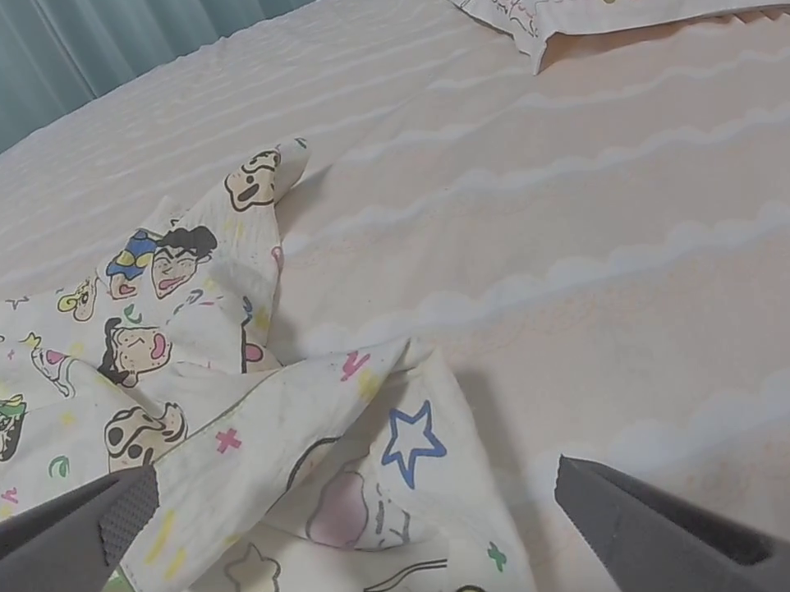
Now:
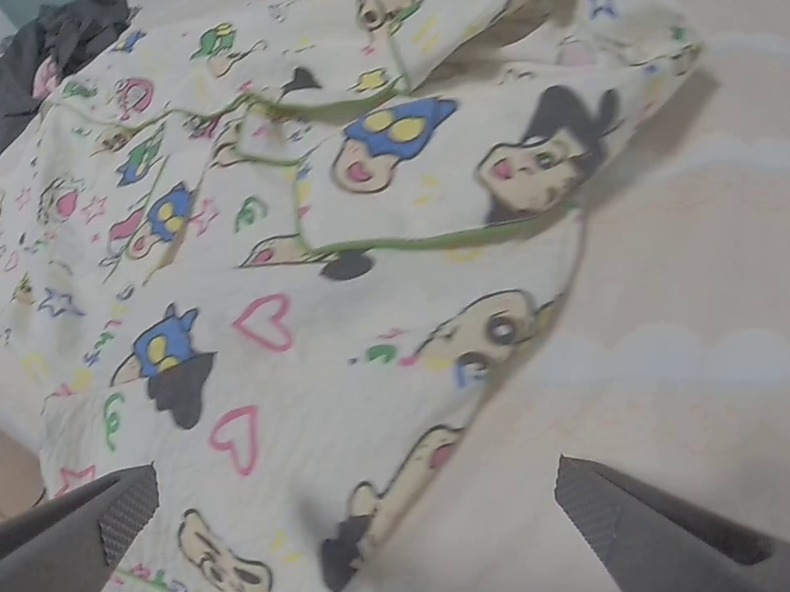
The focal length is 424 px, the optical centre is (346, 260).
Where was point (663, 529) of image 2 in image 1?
on the gripper
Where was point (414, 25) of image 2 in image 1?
hidden
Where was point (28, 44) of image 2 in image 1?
out of view
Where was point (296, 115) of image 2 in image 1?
hidden
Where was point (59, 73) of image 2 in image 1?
out of view
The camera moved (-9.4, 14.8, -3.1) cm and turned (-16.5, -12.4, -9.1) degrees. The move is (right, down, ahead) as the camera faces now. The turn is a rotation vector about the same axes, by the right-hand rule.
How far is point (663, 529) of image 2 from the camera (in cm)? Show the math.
Match in image 1: it moves with the camera, so can't triangulate
Estimated depth ≈ 5.2 cm
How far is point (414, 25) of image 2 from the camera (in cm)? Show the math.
Match in image 1: hidden, so can't triangulate
Estimated depth ≈ 18.5 cm
